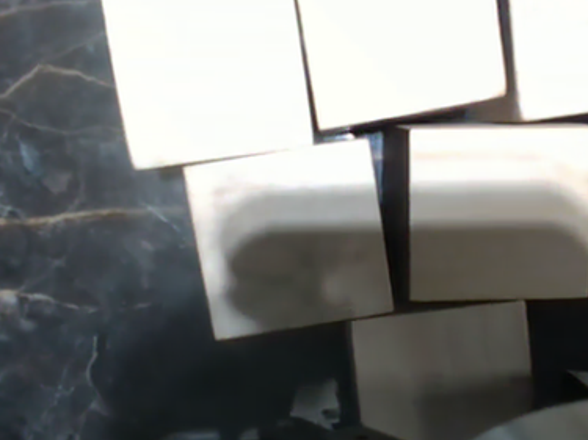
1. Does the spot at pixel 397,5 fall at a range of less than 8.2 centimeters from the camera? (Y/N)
N.
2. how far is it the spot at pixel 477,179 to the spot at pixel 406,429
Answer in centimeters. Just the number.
7.2
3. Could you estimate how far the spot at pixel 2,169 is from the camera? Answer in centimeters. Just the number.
23.6
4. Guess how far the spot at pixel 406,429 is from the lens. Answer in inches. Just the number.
7.7
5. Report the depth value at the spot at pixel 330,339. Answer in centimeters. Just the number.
24.3
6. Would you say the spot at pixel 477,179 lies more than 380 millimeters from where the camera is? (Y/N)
N.
